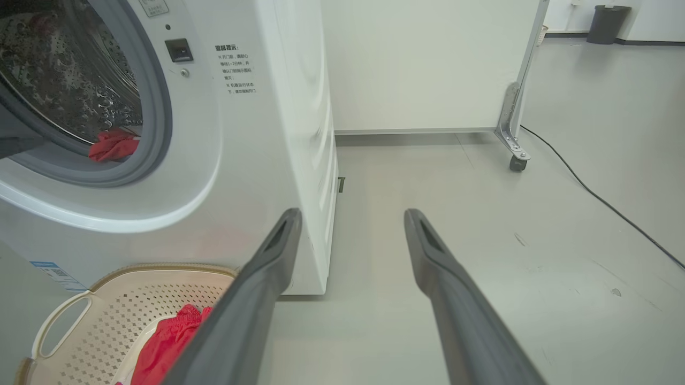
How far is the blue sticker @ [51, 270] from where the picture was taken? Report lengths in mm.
490 millimeters
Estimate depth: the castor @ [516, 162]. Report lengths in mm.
810 millimeters
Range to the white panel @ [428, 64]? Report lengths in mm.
790 millimeters
